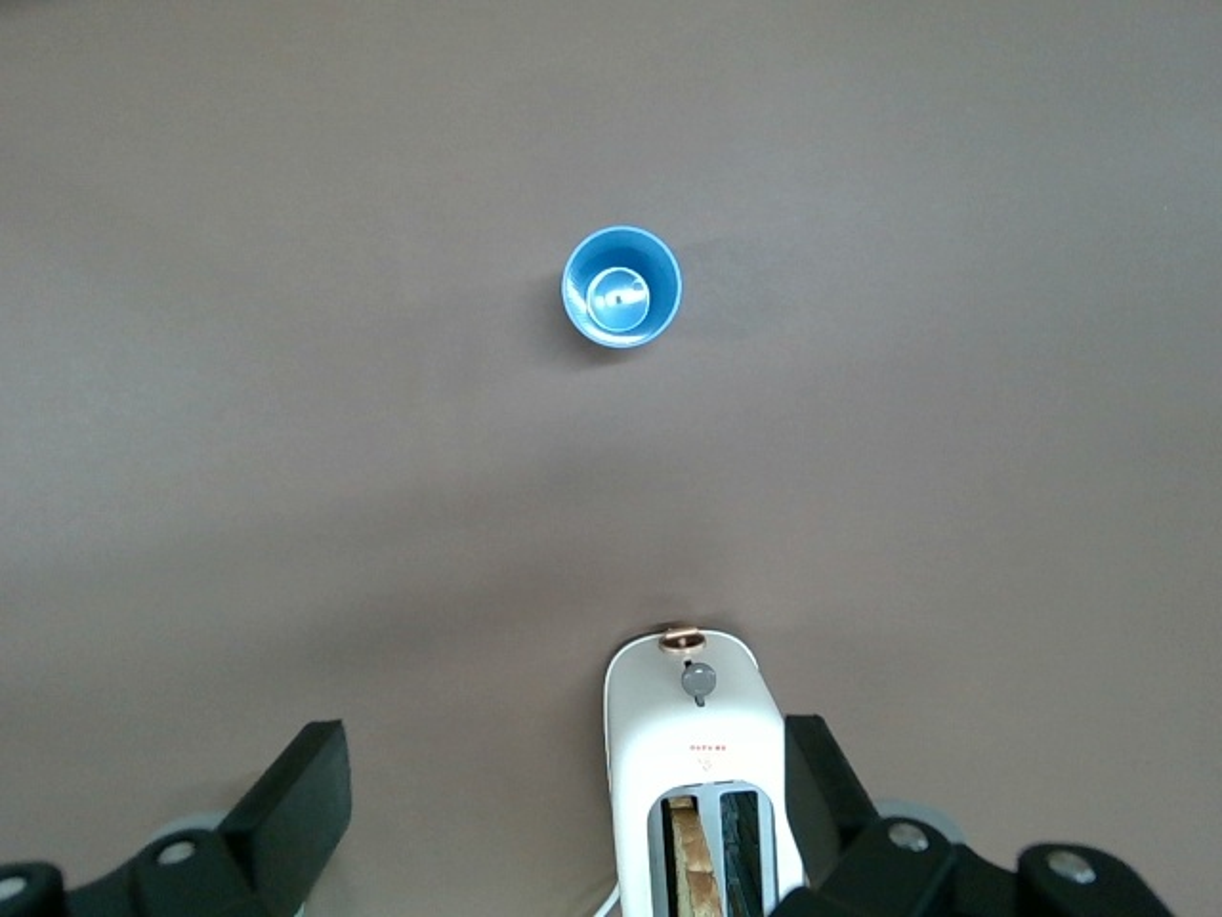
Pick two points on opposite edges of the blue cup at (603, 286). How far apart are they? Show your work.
True size ≈ 8.6 cm
Endpoints: (562, 286), (680, 286)
Size in the image = 680 - 562 = 118 px
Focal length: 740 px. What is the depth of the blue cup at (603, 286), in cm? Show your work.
Depth = focal length × true size / size in the image = 740 × 8.6 / 118 = 53.9 cm
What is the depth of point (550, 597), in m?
0.656
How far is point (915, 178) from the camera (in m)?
0.609
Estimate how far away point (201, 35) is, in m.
0.587
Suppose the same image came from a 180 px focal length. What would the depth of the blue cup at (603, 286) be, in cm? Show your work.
Depth = focal length × true size / size in the image = 180 × 8.6 / 118 = 13.1 cm
